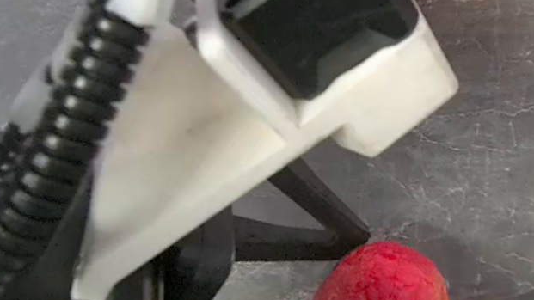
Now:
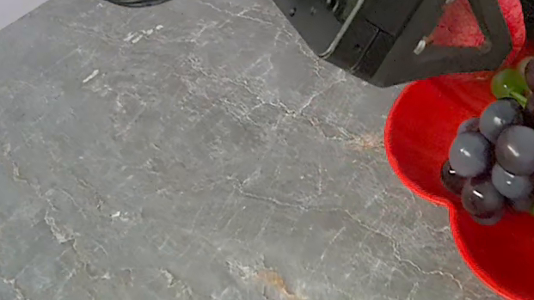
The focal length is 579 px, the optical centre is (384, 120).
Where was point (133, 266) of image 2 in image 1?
hidden
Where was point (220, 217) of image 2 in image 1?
hidden
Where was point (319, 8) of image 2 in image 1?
moved
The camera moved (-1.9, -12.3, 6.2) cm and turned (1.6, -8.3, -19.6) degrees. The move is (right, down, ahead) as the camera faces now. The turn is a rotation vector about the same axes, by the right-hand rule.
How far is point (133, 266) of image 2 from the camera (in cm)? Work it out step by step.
Match in image 1: hidden, so can't triangulate
Estimated depth ~ 35.1 cm
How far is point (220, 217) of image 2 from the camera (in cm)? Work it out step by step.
Match in image 1: hidden, so can't triangulate
Estimated depth ~ 36.0 cm
